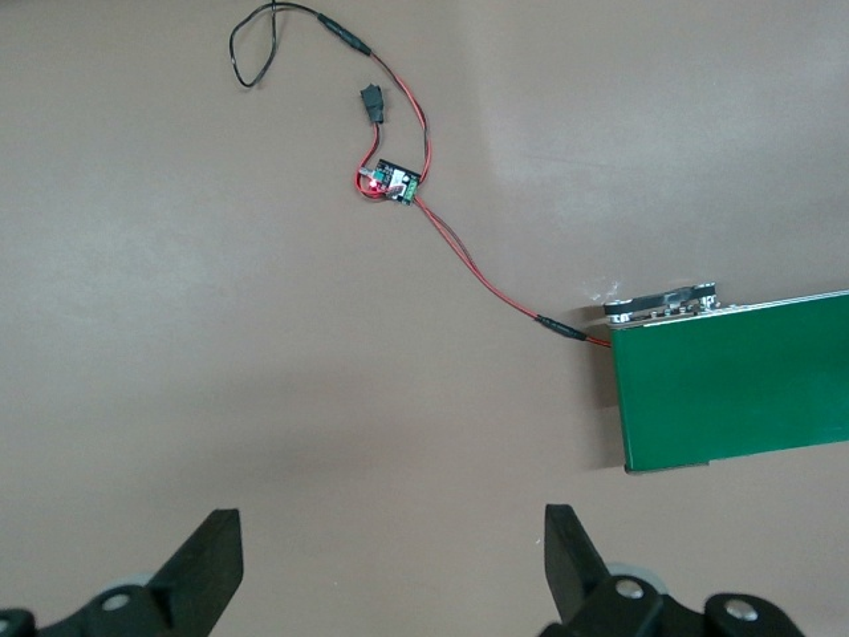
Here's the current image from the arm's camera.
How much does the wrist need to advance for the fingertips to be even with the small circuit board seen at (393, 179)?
roughly 40.5 centimetres
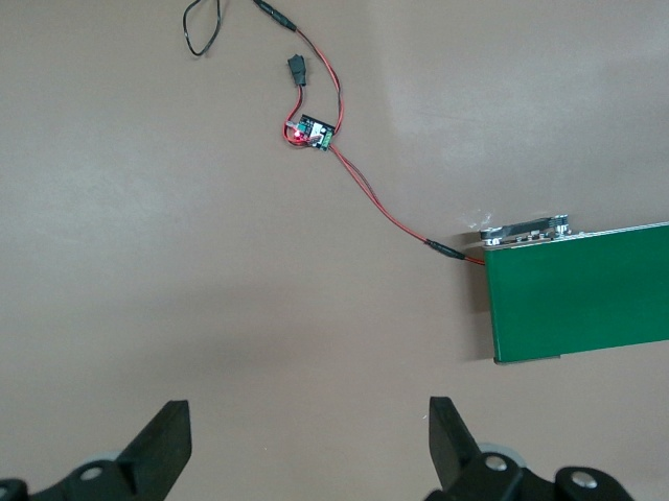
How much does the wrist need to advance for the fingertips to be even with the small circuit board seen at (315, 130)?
roughly 40.0 centimetres
